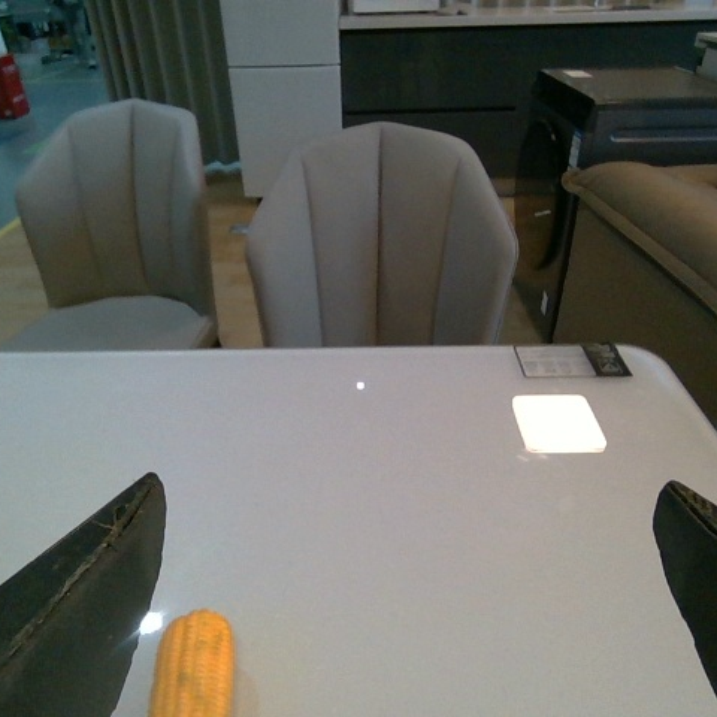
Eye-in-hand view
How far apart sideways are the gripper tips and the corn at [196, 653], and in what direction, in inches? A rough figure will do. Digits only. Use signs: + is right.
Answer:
-4
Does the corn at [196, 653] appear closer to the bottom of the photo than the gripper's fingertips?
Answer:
yes
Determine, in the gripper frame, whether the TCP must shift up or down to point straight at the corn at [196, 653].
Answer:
down
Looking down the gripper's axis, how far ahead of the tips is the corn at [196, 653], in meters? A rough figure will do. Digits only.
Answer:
0.15
